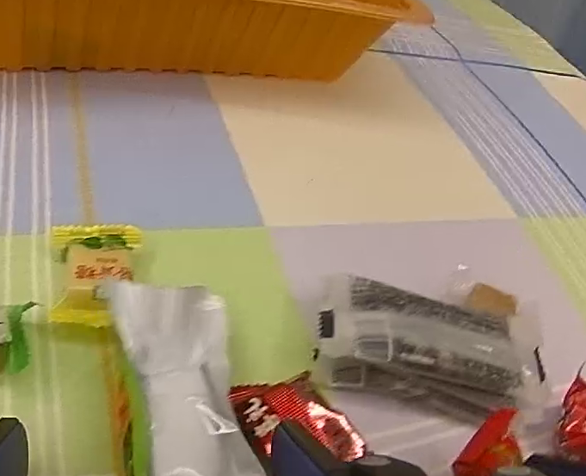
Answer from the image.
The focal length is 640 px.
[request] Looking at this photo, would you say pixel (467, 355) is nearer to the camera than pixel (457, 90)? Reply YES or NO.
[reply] YES
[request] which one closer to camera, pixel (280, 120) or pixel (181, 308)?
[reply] pixel (181, 308)
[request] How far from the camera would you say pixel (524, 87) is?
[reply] about 47.2 centimetres
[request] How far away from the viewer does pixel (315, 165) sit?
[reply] about 30.8 centimetres
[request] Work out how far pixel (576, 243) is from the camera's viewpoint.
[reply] about 33.0 centimetres
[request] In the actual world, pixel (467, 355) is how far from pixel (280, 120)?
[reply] about 16.9 centimetres
